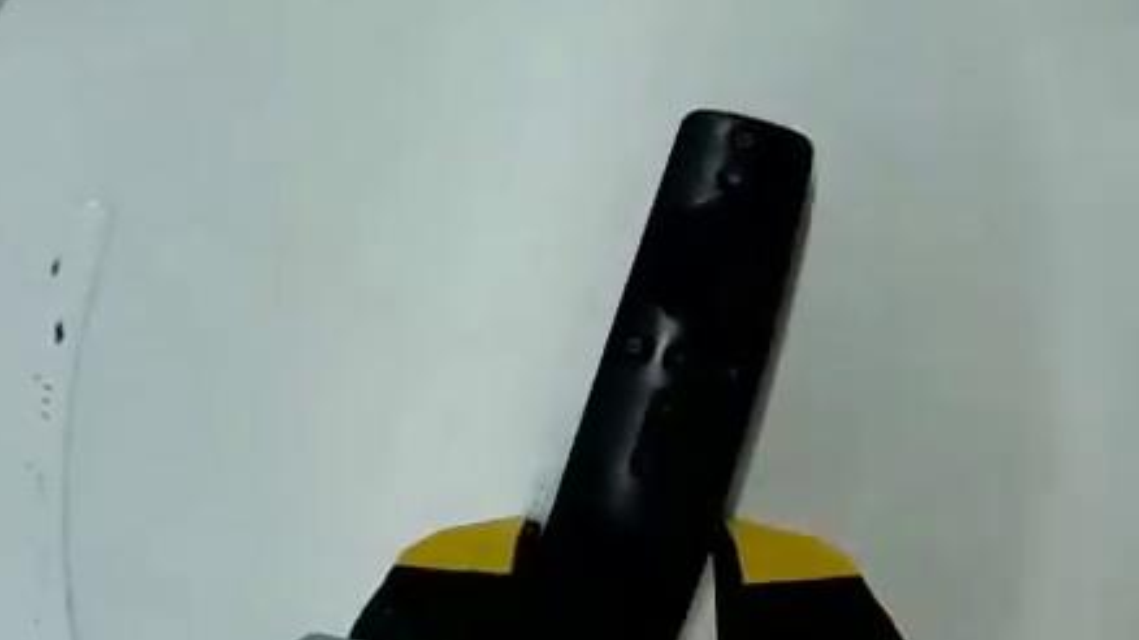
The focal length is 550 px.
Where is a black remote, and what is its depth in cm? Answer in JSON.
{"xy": [635, 521], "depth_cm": 10.4}
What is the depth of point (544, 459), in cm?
12.9
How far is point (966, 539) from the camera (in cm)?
11.7
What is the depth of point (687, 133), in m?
0.136
